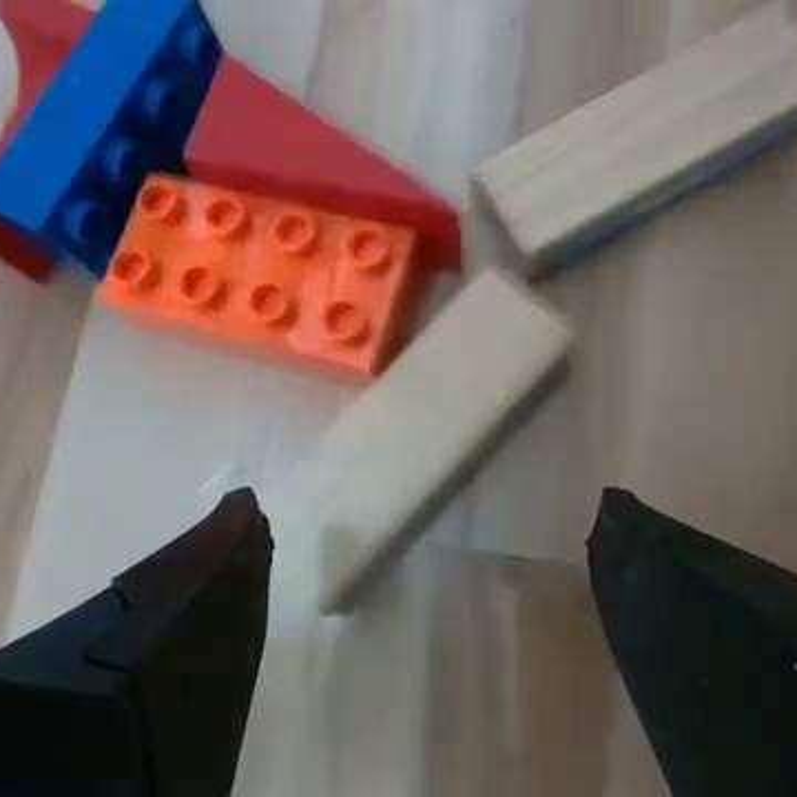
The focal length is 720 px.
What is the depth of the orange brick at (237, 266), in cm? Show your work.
Physical span ≈ 6.5 cm
Edge pixels: (122, 238), (410, 310)
Apparent span = √((410 - 122)² + (310 - 238)²) = 297 px
Distance = focal length · physical span / apparent span = 720 · 6.5 / 297 = 15.8 cm
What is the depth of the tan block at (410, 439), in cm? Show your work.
Physical span ≈ 6.7 cm
Edge pixels: (314, 545), (541, 296)
Apparent span = √((541 - 314)² + (545 - 296)²) = 337 px
Distance = focal length · physical span / apparent span = 720 · 6.7 / 337 = 14.3 cm
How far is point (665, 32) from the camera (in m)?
0.17
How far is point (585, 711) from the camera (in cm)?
13.8
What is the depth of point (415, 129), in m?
0.17
